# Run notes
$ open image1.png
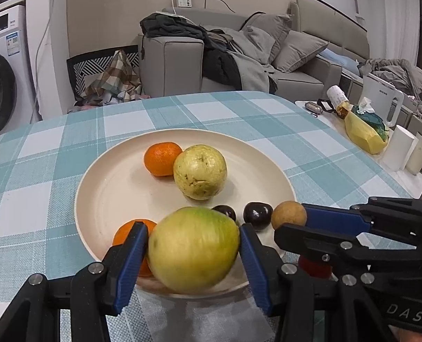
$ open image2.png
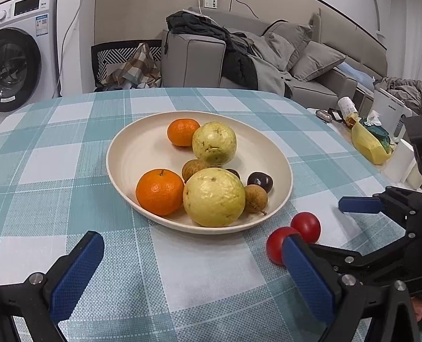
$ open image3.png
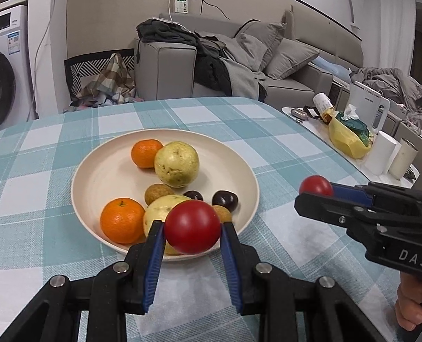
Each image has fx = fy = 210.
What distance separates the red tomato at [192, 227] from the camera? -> 10.6 cm
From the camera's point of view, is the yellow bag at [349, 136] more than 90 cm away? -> nope
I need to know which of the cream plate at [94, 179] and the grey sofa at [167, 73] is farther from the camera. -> the grey sofa
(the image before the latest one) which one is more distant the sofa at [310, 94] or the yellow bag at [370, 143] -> the sofa
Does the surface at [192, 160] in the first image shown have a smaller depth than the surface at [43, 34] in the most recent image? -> yep
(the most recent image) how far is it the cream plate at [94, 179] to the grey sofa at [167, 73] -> 79.6 cm
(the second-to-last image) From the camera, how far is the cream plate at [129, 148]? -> 23.2 cm
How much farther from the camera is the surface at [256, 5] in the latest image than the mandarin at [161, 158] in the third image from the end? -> 128.0 cm
